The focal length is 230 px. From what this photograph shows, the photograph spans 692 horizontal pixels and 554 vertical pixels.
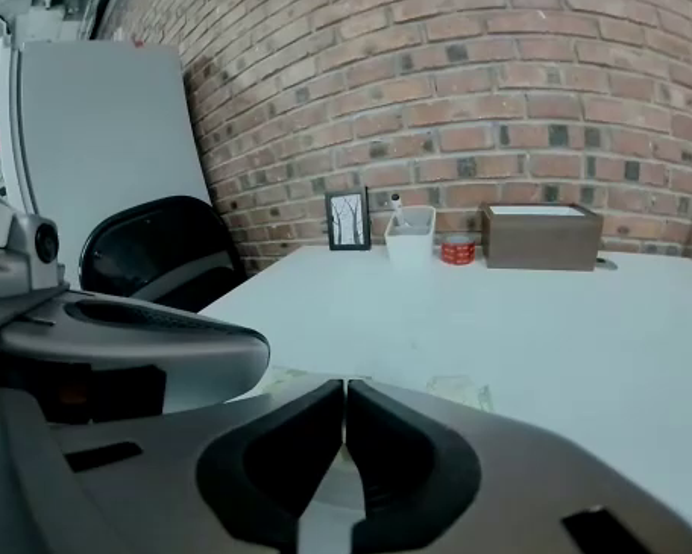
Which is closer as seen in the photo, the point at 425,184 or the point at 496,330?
the point at 496,330

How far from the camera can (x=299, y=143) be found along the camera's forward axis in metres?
0.529

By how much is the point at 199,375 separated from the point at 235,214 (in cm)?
78.9

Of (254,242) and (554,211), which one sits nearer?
(554,211)

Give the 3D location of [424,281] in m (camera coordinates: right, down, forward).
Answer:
(0.130, 0.008, 0.369)

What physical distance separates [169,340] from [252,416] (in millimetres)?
40

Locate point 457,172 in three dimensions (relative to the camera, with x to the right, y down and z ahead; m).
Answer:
(0.228, -0.214, 0.414)

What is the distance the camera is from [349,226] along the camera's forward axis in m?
0.547

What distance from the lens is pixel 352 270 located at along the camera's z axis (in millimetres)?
457

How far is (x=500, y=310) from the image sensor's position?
26.6cm

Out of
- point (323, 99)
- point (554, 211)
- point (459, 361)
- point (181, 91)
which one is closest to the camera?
point (459, 361)

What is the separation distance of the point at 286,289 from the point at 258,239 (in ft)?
1.277

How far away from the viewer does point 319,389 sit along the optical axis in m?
0.097

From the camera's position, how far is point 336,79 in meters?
0.417

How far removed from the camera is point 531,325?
227mm

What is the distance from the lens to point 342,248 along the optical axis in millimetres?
569

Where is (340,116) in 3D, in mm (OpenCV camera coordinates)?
(-14, -366, 456)

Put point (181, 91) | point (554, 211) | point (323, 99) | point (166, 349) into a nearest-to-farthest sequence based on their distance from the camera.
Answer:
1. point (166, 349)
2. point (554, 211)
3. point (323, 99)
4. point (181, 91)

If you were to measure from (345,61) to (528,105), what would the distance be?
38.8 cm

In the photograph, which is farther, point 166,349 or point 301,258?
point 301,258

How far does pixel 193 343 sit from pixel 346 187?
0.524 meters

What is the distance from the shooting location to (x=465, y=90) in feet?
1.084

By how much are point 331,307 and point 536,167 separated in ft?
1.538
